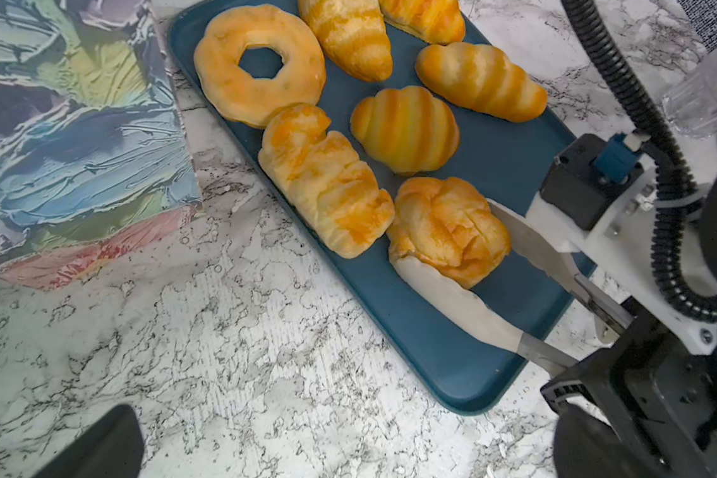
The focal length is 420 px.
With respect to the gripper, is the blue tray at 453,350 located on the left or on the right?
right
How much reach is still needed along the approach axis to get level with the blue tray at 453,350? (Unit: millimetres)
about 171 millimetres
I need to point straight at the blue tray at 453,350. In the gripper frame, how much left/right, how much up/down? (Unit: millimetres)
86 millimetres to the right, then 158 millimetres down
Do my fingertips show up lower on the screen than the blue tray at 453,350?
yes
